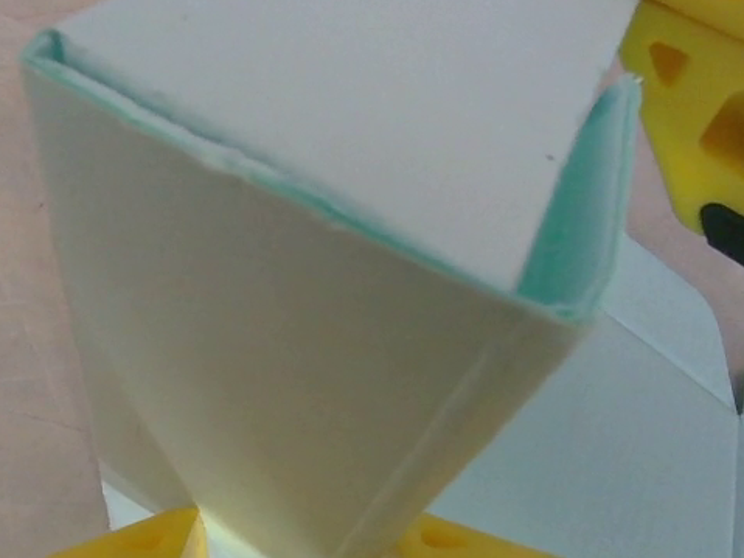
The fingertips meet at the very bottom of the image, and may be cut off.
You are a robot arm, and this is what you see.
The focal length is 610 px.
> Give the straight-line distance between the box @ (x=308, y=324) and the tool tip.
0.05 metres
